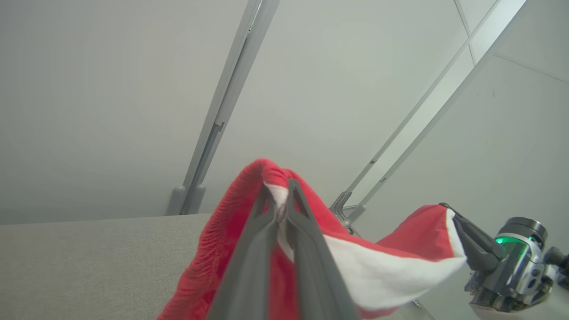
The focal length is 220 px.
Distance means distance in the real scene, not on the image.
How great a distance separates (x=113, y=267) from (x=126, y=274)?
0.023 meters

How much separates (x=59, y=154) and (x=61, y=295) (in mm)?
286

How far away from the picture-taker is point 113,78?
375 mm

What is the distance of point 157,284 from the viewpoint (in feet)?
1.137

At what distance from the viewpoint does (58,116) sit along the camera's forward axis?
369mm

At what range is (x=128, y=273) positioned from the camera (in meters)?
0.341

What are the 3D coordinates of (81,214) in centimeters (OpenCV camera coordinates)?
(-50.7, 11.1, 52.3)

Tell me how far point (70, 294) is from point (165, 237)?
0.542 feet

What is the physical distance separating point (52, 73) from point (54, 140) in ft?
0.434

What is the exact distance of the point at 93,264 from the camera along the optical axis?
325 millimetres

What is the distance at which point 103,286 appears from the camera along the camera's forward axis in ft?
1.008

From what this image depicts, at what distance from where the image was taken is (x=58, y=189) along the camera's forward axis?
0.458 meters

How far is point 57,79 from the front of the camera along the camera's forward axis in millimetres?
337

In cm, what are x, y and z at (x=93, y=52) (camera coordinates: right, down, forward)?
(-31.4, -19.4, 33.9)

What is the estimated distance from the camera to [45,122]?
1.216ft

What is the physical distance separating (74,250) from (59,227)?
0.051 meters

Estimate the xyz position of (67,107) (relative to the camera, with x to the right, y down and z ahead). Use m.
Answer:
(-0.384, -0.111, 0.366)
